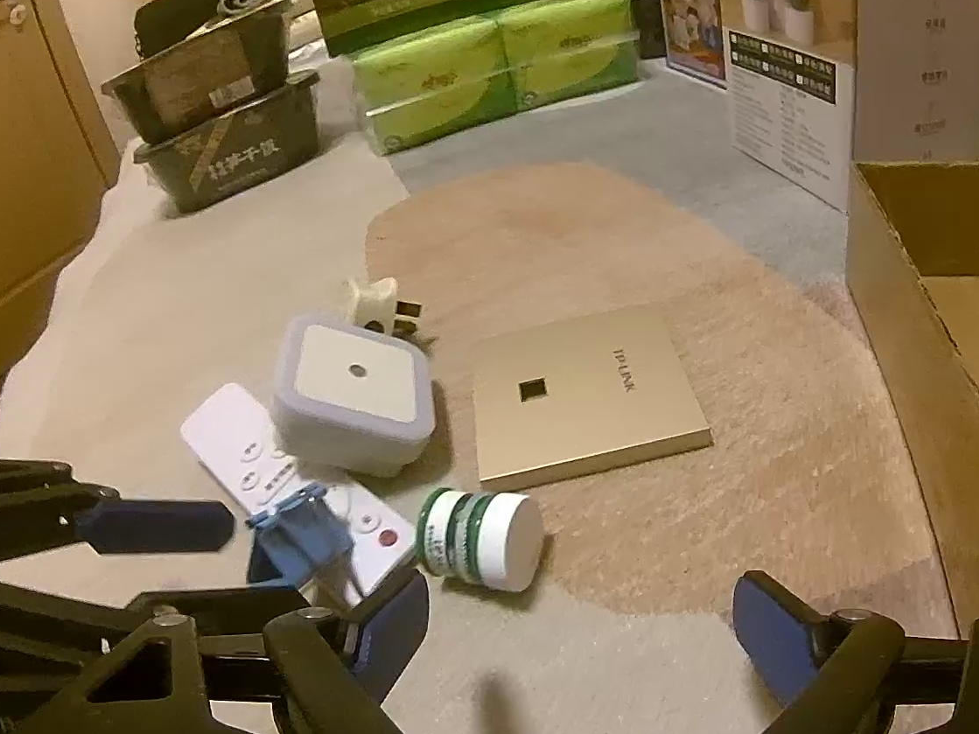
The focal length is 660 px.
Operator: hey which is further back, the open cardboard box at pixel (976,415) or the jar
Use a full sentence.
Robot: Comparing how far the open cardboard box at pixel (976,415) and the jar are from the camera, the farther is the jar.
Operator: Hey, which is nearer the camera, the clip or the white product box at pixel (854,48)? Use a full sentence.
Robot: Between the clip and the white product box at pixel (854,48), the one closer to the camera is the clip.
Operator: For the jar, is its width over 1.7 cm? True or false?
Robot: true
